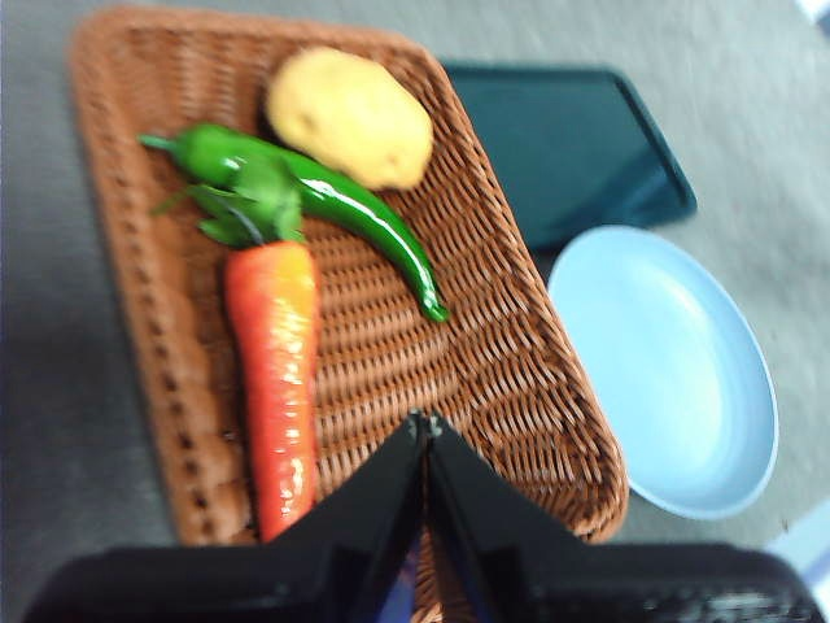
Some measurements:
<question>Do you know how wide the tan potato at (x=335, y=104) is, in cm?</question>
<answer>roughly 5.9 centimeters</answer>
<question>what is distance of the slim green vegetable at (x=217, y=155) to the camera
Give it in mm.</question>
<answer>Roughly 285 millimeters from the viewpoint.</answer>
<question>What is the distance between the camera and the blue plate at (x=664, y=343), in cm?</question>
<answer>43.0 centimeters, roughly.</answer>
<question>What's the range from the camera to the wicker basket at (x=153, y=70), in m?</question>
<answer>Roughly 0.286 meters from the viewpoint.</answer>
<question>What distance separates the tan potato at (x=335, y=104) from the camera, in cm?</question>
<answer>29.3 centimeters.</answer>
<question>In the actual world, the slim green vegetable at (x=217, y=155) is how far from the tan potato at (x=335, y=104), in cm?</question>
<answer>Around 6.2 centimeters.</answer>
